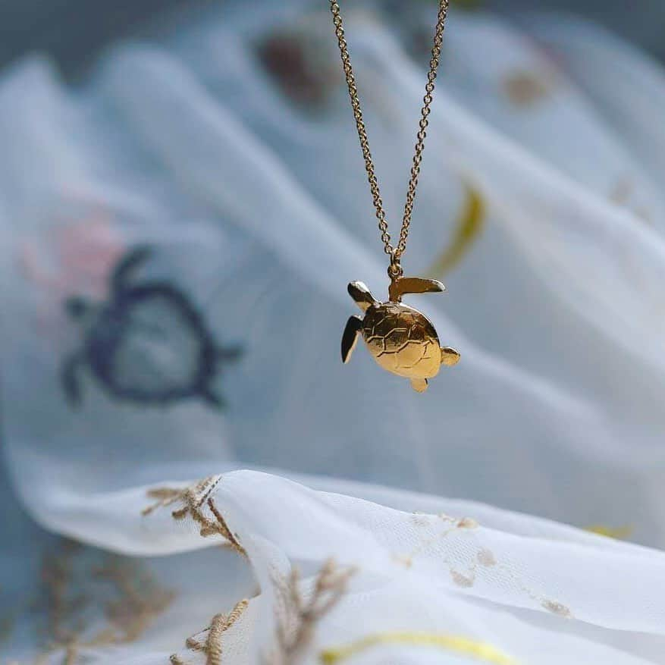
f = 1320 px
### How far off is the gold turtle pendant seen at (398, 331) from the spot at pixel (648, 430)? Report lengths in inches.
Somewhere around 2.1 inches.

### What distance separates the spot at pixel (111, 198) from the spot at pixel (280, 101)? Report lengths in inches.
About 1.7 inches apart.

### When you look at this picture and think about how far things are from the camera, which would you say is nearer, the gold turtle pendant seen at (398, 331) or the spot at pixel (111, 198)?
Going with the gold turtle pendant seen at (398, 331).

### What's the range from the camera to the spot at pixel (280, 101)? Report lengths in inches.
11.2 inches from the camera.

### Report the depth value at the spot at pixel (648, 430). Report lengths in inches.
It's roughly 8.8 inches from the lens.

